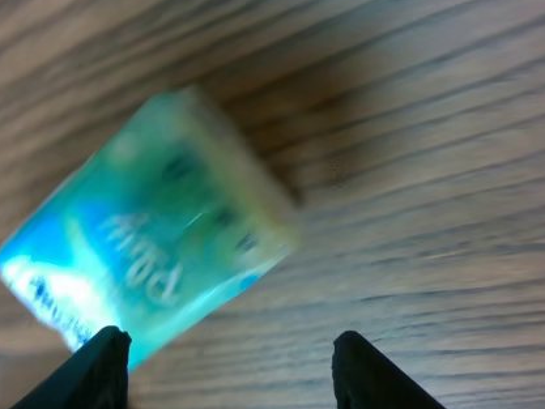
Measured from the camera, is pixel (515, 162) farther than pixel (145, 256)? (Y/N)
Y
Checking: how far is pixel (421, 276) from pixel (145, 256), in inches?
3.3
Are the camera and pixel (156, 77) separated by more than 2 in? (Y/N)
Y
How far is pixel (341, 191) from where the picture was taken, in inches?
5.0
i need the depth for pixel (309, 163)
Use inches.
4.9
Guess how far pixel (421, 276) is from the lens. Use inches.
5.2
depth of pixel (519, 322)
Use inches.
5.4
